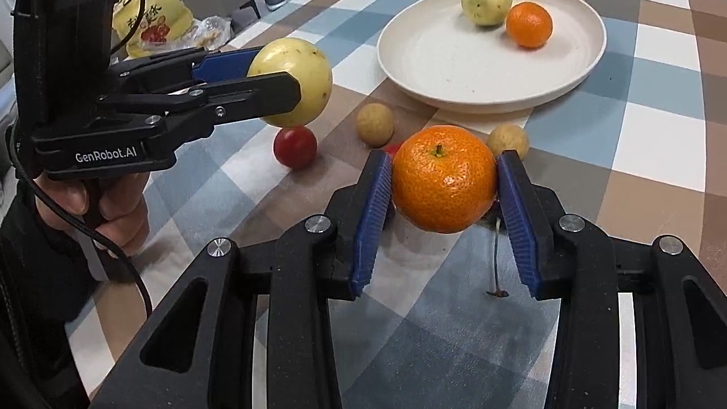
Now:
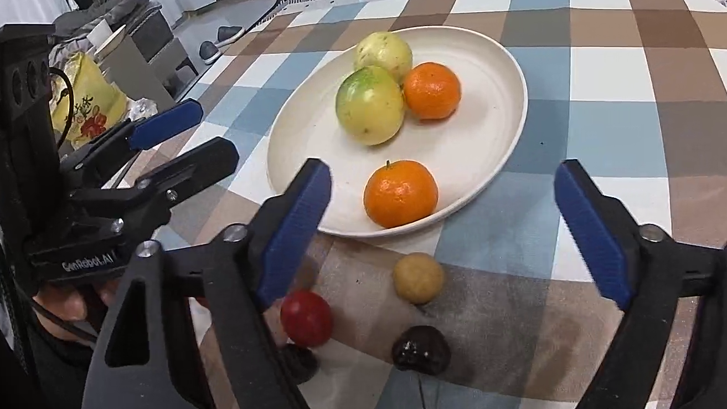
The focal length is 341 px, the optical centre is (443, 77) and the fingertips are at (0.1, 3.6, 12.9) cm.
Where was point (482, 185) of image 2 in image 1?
[562, 94]
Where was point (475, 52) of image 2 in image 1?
[565, 9]
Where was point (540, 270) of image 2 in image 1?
[604, 160]
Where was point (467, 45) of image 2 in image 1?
[558, 3]
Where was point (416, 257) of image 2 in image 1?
[510, 125]
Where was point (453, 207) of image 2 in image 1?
[536, 102]
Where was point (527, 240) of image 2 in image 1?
[595, 137]
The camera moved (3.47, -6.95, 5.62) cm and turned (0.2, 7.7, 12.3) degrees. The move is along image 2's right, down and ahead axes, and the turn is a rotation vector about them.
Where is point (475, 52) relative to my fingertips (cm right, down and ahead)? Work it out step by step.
Same point in image 1: (565, 9)
Lens distortion: too large to triangulate
Estimated depth ≈ 29.2 cm
Right of the camera = (x − centre x) × depth / focal length = (475 − 443) × 29.2 / 341 = 2.7 cm
Down from the camera = (y − centre y) × depth / focal length = (52 − 77) × 29.2 / 341 = -2.1 cm
From the fingertips = (right, down, depth) − fingertips = (2.7, -2.1, 29.2) − (0.1, 3.6, 12.9) = (2.6, -5.7, 16.3) cm
Between the fingers? no
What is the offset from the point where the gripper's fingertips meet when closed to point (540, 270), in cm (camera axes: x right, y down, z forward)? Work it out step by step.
Same point in image 1: (604, 160)
Lens distortion: too large to triangulate
Estimated depth ≈ 15.8 cm
Right of the camera ≈ 5.3 cm
Down from the camera ≈ 10.4 cm
From the fingertips = (right, down, depth) − fingertips = (5.3, 10.4, 15.8) − (0.1, 3.6, 12.9) = (5.2, 6.8, 2.9) cm
Between the fingers? no
